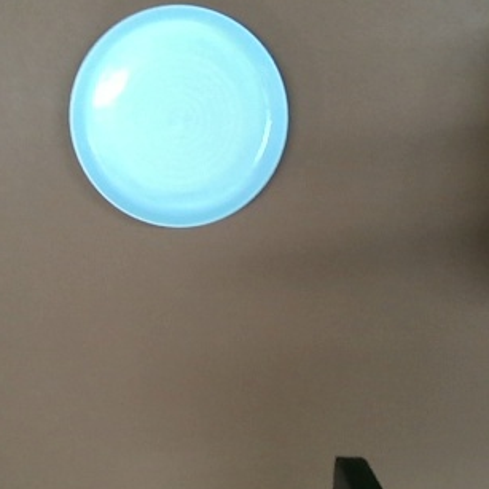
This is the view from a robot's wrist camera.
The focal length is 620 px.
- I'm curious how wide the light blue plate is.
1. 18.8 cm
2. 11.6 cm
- 1
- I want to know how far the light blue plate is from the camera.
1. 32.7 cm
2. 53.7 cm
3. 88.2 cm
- 2
